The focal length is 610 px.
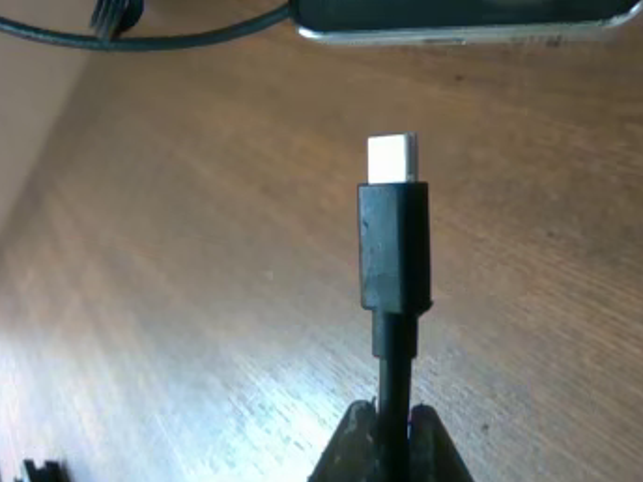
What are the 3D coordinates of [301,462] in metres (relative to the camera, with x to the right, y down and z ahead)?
(-0.007, 0.095, 0.267)

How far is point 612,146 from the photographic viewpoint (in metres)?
0.201

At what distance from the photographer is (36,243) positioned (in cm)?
60.5

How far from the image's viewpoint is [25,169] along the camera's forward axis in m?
0.690

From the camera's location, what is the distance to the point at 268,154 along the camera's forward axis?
36.2 cm

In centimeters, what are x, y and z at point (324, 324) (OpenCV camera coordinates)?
(0.2, 3.8, 28.2)

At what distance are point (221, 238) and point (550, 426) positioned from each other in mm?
232

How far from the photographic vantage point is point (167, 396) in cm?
36.0

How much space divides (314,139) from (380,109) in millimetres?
47

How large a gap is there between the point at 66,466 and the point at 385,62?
0.330 metres

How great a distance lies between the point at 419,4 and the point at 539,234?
0.131 metres

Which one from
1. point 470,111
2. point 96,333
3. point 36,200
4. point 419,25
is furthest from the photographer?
point 36,200

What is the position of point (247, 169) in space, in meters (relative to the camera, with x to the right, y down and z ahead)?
(-0.043, -0.044, 0.374)

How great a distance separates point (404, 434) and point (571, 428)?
126 mm

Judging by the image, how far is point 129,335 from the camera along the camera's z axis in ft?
1.362

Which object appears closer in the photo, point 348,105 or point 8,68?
point 348,105

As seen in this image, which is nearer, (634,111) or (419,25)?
(419,25)

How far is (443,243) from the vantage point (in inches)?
9.61

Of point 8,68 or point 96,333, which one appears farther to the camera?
point 8,68

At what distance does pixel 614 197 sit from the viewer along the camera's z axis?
0.640ft

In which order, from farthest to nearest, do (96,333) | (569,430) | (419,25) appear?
(96,333) → (569,430) → (419,25)

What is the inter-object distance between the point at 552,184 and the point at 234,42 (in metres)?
0.296

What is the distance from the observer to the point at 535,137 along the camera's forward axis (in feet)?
0.740
